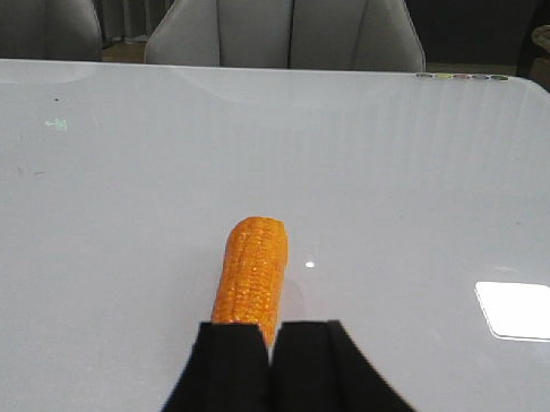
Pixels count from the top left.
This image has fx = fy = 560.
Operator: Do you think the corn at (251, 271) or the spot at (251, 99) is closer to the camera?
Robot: corn at (251, 271)
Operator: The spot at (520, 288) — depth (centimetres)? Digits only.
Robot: 41.0
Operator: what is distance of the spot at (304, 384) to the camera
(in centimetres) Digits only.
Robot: 9.8
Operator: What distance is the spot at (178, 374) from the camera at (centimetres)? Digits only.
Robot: 32.5
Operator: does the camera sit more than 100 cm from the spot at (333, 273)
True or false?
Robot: False
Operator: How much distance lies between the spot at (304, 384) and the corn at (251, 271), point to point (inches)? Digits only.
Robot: 9.6
